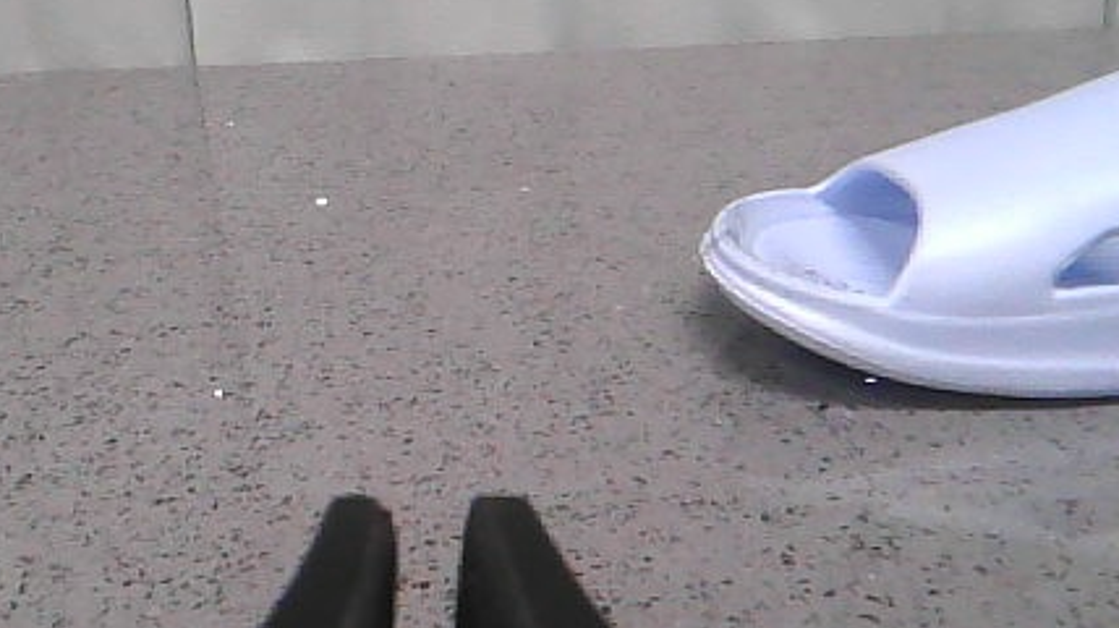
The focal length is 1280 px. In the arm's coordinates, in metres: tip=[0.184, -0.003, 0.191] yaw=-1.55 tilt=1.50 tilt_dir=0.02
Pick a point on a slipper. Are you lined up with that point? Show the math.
Slipper: at (1018, 236)
Spot straight below the gripper: below the image
Gap right in the image ≈ 0.138 m
Gap up in the image ≈ 0.181 m
Image right, in the arm's axes = (cos(yaw), sin(yaw)) = (cos(-1.55), sin(-1.55)) = (0.021, -1.000)
Image up, in the arm's axes = (-sin(yaw), cos(yaw)) = (1.000, 0.021)
Move = gap right * image right + gap up * image up = 0.138 * (0.021, -1.000) + 0.181 * (1.000, 0.021) = (0.184, -0.134) m
Goal = tip + move = (0.184, -0.003) + (0.184, -0.134) = (0.368, -0.137) m
Distance to move = sqrt(0.184^2 + (-0.134)^2) = 0.228 m
Lined up (within 0.02 m)? 0.228 >= 0.02, so no
